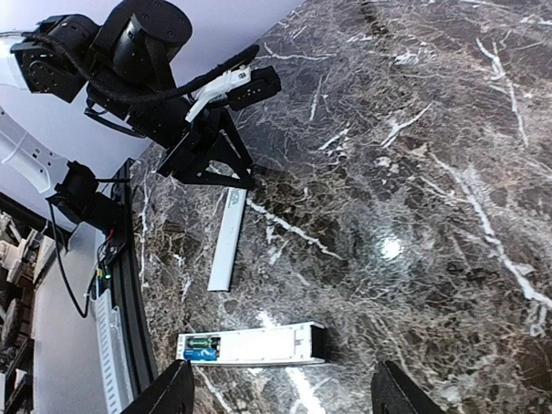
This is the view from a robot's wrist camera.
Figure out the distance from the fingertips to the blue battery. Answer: 18.7 cm
